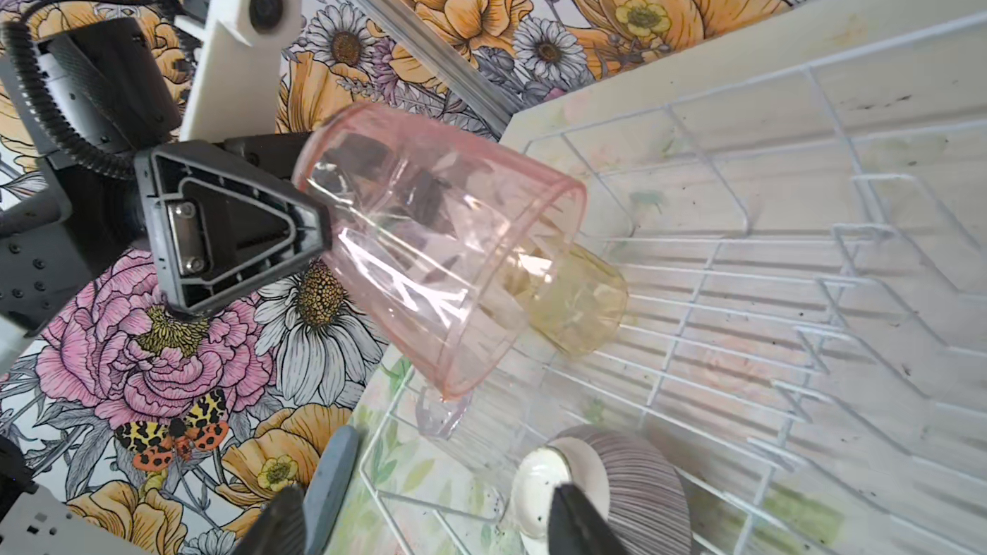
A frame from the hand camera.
Query: the pink tumbler at (455, 220) relative to the jaws, all three axes please
(A) 0.011 m to the right, 0.025 m up, 0.076 m forward
(B) 0.011 m to the right, 0.025 m down, 0.076 m forward
Result: A
Query: The dish rack at (850, 220): still ahead of the fingertips after they advance 0.28 m in the direction they face?
(A) Yes
(B) No
Result: B
Query: what sideways move puts the gripper in line with the dish rack at (850, 220)?
(A) 0.271 m to the left
(B) 0.271 m to the right
Result: B
